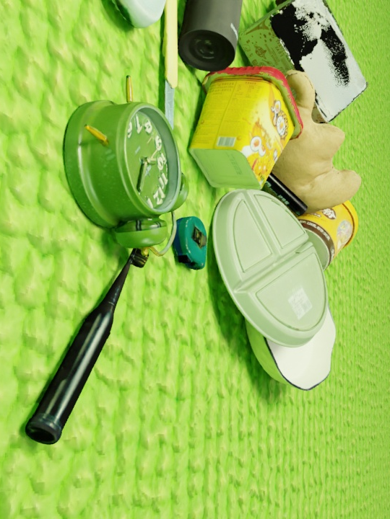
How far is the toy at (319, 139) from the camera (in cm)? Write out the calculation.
Edges: (287, 72), (360, 186)
Actual size ≈ 19.4 cm
Apparent size = √((360 - 287)² + (186 - 72)²) = 135 px
Focal length ≈ 660 px
Depth = focal length · actual size / apparent size = 660 · 19.4 / 135 = 94.8 cm
